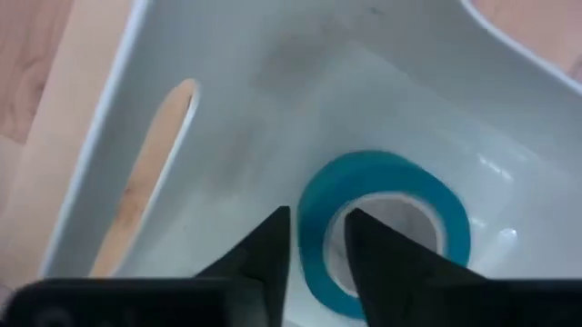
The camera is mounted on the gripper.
Input: Estimate how far from the lens the blue tape roll is.
A: 2.3 in
B: 1.3 in
C: 4.1 in
D: 0.7 in
Output: C
Input: Tell me the horizontal and vertical moves to align the end effector with the blue tape roll. (Unit: inches)
Output: right 0.6 in, then up 0.7 in
